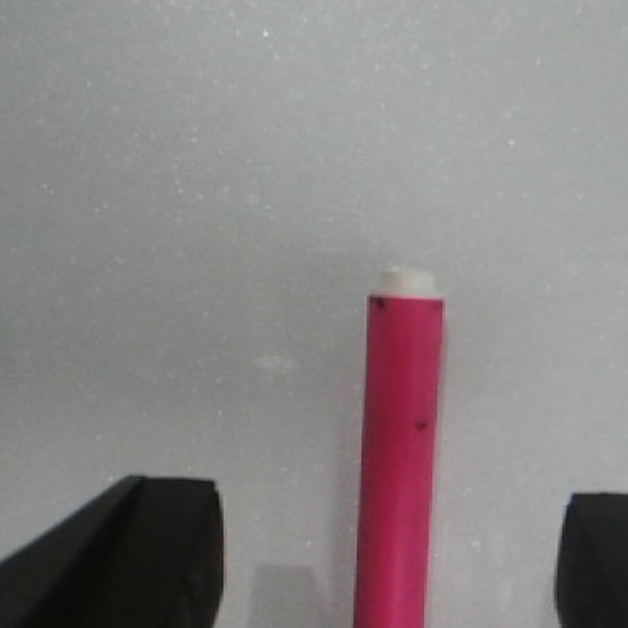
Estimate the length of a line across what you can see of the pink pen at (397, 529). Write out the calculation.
Physical size ≈ 1.4 cm
Edge pixels: (359, 527), (428, 531)
Size in pixels = √((428 − 359)² + (531 − 527)²) = 69 px
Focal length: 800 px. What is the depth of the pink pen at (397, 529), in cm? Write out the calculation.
Depth = focal length × physical size ÷ size in pixels = 800 × 1.4 ÷ 69 = 16.2 cm
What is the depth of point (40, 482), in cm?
17.6
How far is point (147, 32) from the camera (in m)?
0.168
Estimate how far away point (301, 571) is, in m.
0.178
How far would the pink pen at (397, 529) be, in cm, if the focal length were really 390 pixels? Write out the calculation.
Depth = focal length × physical size ÷ size in pixels = 390 × 1.4 ÷ 69 = 7.9 cm
